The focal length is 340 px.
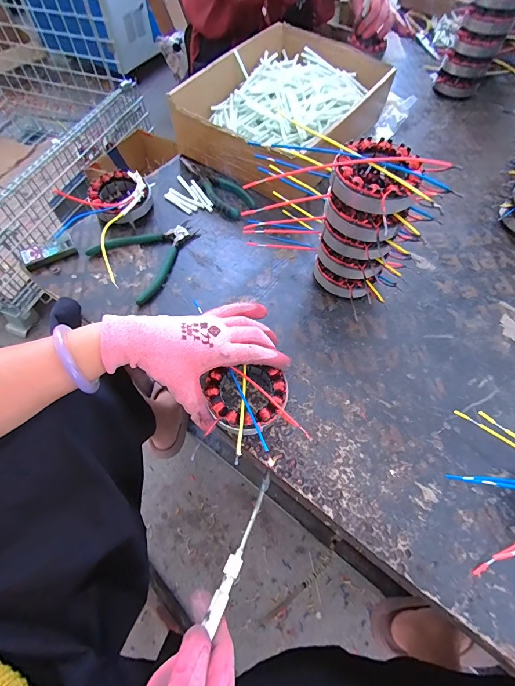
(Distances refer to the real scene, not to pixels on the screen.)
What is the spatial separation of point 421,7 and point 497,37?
38.4 cm

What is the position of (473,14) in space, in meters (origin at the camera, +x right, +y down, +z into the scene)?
(0.390, -0.594, 0.614)

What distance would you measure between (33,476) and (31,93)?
173.1 centimetres

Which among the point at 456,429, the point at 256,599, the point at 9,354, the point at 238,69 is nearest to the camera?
the point at 9,354

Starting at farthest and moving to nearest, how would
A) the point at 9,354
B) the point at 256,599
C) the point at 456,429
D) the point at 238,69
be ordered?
1. the point at 256,599
2. the point at 238,69
3. the point at 456,429
4. the point at 9,354

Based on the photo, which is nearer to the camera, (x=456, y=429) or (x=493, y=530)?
(x=493, y=530)

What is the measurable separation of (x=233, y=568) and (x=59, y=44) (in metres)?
1.478

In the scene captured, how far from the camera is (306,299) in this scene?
0.451 meters

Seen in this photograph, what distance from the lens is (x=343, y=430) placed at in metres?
0.367

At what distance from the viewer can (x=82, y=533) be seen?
34.1cm

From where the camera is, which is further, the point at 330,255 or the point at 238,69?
the point at 238,69

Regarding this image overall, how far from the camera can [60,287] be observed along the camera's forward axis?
44.9 centimetres

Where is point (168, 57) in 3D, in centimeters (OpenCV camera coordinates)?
(-24.8, -79.7, 94.7)

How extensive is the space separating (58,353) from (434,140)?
28.10 inches

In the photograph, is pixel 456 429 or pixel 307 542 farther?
pixel 307 542

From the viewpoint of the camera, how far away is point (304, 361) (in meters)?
0.407

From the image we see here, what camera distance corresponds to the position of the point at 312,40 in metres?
0.598

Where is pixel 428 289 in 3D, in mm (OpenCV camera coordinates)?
(233, -72, 464)

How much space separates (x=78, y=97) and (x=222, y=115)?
110.1 centimetres

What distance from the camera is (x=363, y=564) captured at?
2.102 feet

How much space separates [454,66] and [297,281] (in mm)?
595

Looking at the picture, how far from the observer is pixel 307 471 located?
34.4 cm

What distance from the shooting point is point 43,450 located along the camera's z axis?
13.16 inches
